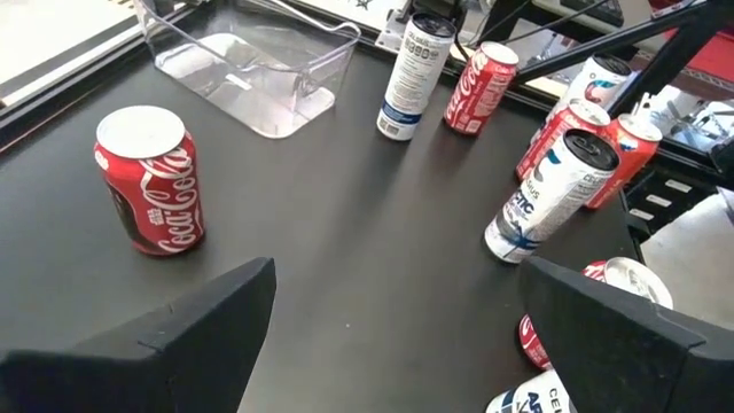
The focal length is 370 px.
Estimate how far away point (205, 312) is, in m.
0.070
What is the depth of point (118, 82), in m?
0.470
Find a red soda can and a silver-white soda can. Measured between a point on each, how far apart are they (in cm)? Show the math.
Red soda can: pixel (633, 135), depth: about 45.0 cm
Silver-white soda can: pixel (429, 34), depth: about 41.0 cm
Offset in the image plane: about 27.7 cm
Depth offset = 45.0 - 41.0 = 4.0 cm
Straight-line distance = sqrt(offset in the image plane^2 + depth offset^2) = sqrt(27.7^2 + 4.0^2) = 28.0 cm
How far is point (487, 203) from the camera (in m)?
0.489
